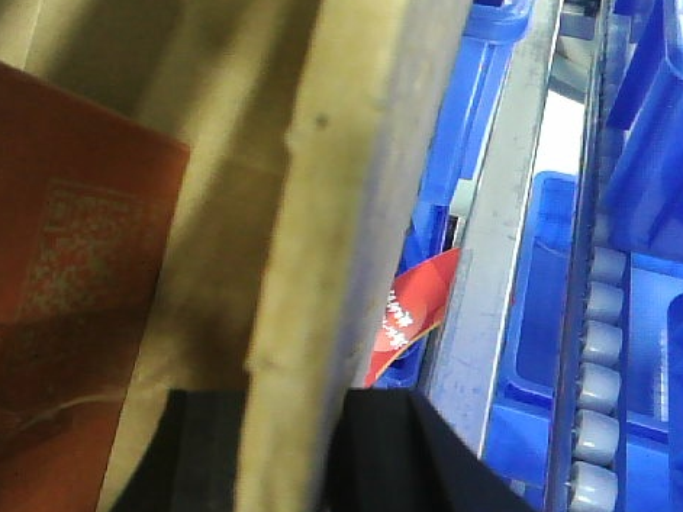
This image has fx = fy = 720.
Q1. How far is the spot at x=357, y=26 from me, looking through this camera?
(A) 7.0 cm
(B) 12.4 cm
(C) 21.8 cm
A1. A

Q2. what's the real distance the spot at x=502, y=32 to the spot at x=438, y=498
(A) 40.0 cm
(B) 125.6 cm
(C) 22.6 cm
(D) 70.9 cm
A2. A

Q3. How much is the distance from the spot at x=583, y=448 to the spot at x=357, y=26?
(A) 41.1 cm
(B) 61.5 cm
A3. A

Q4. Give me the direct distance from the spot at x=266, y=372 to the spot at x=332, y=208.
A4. 1.8 cm.

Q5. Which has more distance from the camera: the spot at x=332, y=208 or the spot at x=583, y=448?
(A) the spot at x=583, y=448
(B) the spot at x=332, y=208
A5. A

